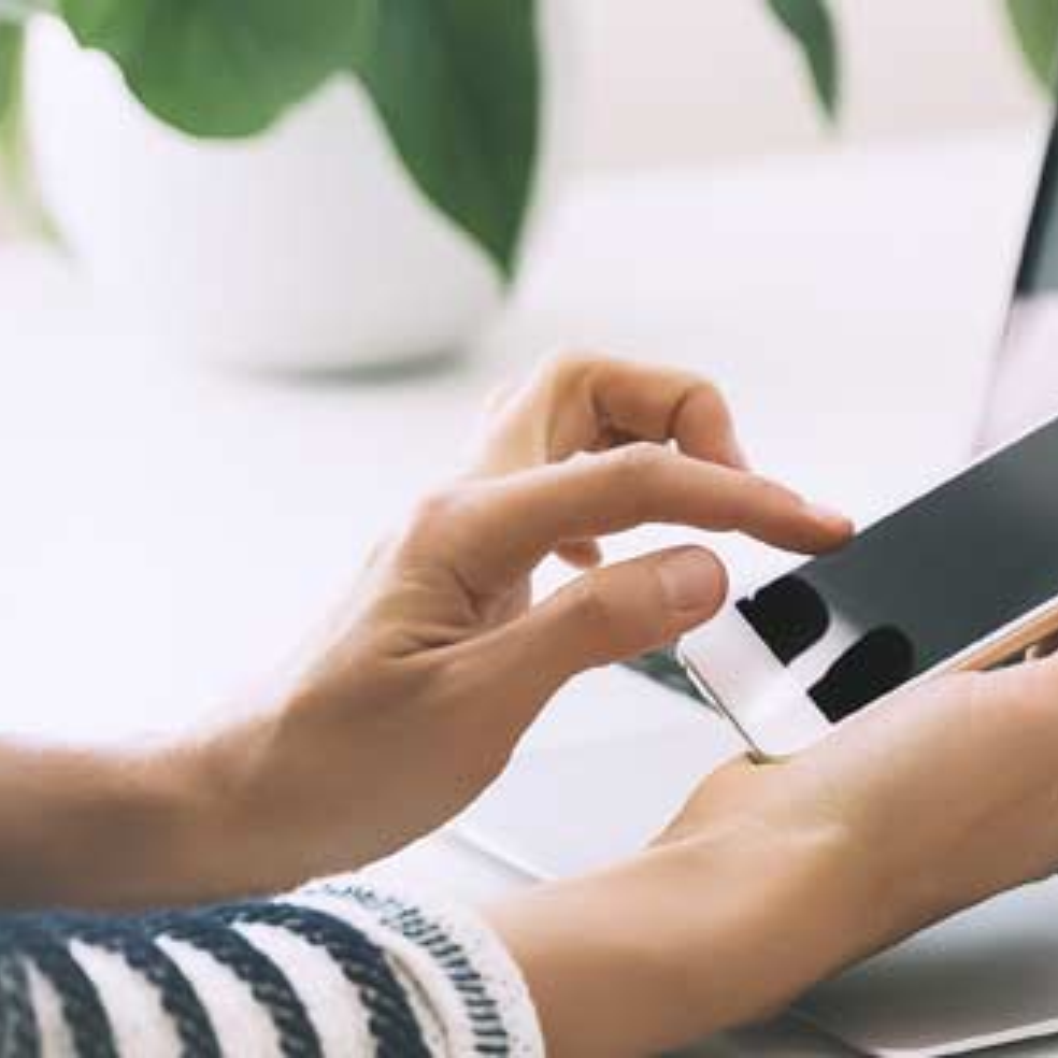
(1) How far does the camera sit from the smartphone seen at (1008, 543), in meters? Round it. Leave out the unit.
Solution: 1.09
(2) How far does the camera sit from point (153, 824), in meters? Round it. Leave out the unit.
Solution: 1.07
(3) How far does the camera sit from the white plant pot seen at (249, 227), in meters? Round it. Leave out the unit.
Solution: 1.48
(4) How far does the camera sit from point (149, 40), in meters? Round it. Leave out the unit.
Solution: 1.31
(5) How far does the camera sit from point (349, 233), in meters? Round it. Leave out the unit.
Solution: 1.48
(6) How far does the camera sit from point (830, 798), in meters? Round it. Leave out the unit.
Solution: 1.00
